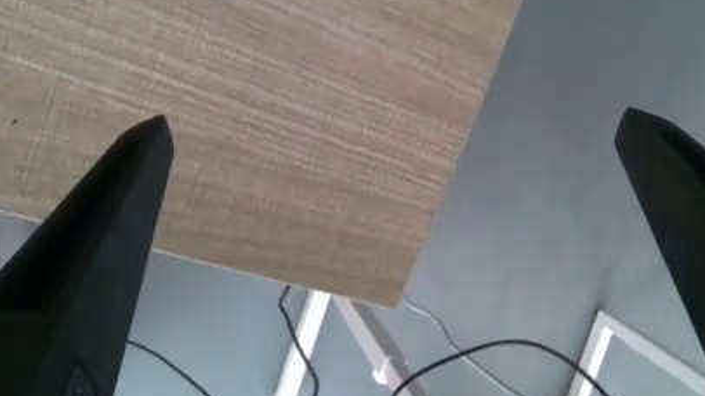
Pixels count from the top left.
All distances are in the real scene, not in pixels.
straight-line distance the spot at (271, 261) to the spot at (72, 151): 0.106 meters
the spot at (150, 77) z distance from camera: 0.245 meters
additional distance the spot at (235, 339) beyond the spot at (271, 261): 0.801 meters
